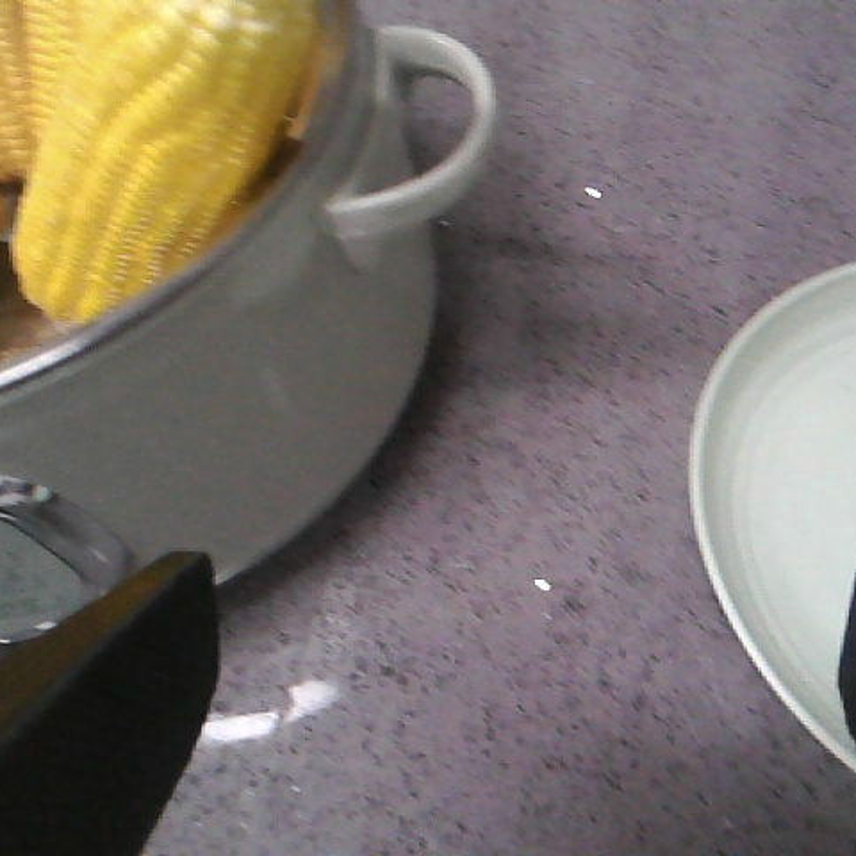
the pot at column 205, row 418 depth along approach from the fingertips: 3.9 inches
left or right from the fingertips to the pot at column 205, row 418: left
